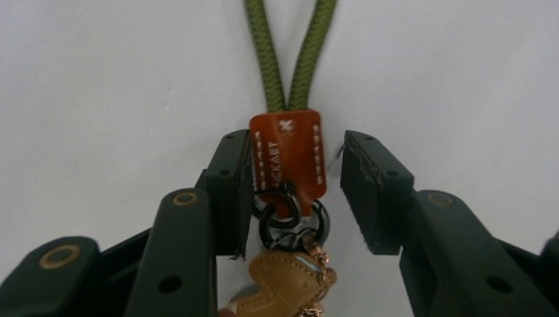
* **camera depth of point (x=237, y=193):** 2.9 inches
* **d(point (x=38, y=221), point (x=500, y=111)):** 7.6 inches
* **tan leather charm position in the image:** (x=290, y=280)
